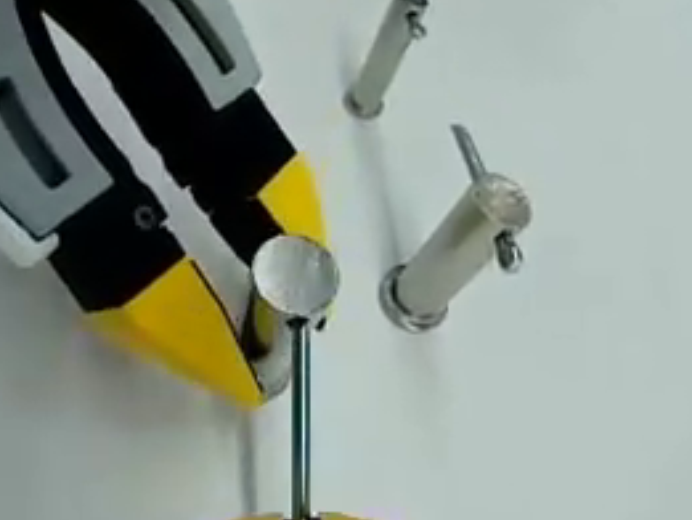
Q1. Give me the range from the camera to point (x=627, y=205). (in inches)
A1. approx. 11.0 in

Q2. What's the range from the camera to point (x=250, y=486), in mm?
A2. approx. 154 mm

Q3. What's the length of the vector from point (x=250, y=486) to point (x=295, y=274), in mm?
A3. approx. 74 mm

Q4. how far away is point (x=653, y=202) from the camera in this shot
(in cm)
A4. approx. 29.1 cm

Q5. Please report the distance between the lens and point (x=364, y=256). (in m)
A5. approx. 0.208 m

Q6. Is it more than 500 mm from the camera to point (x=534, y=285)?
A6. no

